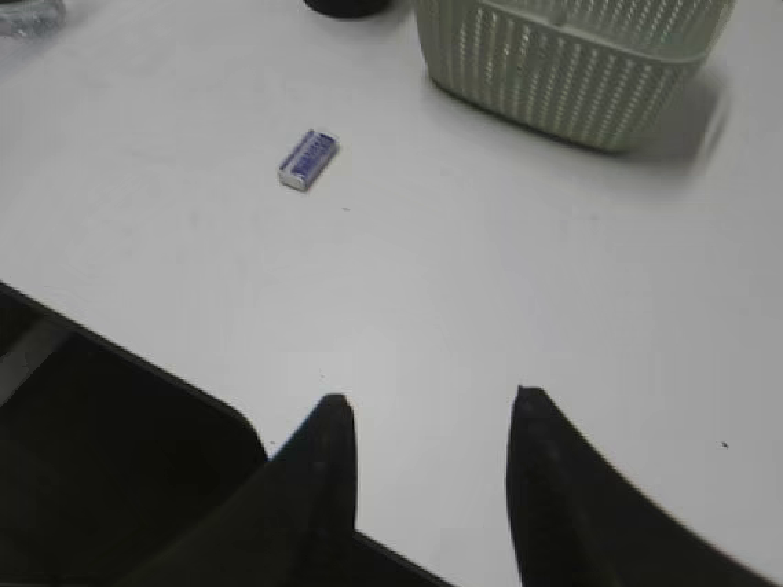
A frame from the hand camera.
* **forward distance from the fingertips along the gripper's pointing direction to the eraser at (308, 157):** 35.5 cm
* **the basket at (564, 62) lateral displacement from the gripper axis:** right 8.6 cm
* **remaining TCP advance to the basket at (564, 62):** 34.3 cm
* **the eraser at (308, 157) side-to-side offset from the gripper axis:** left 7.8 cm
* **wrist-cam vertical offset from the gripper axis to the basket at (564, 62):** up 3.6 cm
